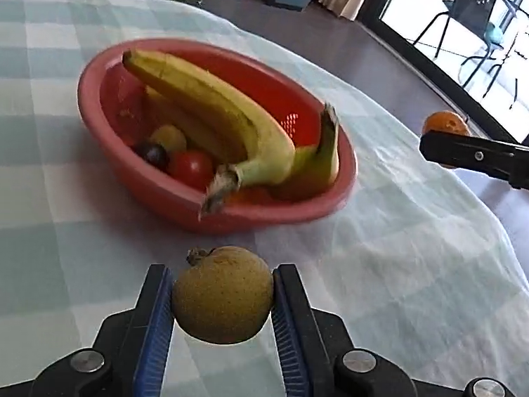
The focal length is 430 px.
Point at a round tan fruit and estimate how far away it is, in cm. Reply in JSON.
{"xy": [225, 296], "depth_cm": 10.7}
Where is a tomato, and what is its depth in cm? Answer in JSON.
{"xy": [190, 166], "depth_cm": 28.9}
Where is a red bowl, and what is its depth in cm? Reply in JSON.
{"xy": [112, 97], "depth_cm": 30.9}
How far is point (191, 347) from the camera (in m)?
0.220
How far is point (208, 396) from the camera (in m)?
0.202
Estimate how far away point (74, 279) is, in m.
0.225
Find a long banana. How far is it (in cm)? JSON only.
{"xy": [209, 97], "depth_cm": 28.9}
